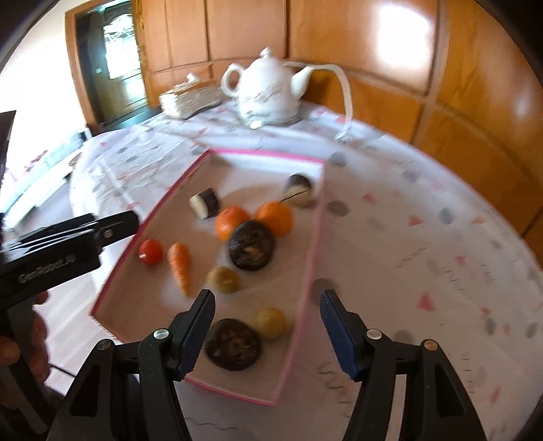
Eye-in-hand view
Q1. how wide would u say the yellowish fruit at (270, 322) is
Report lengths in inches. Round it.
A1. Approx. 1 in

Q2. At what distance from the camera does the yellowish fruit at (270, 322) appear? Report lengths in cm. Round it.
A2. Approx. 15 cm

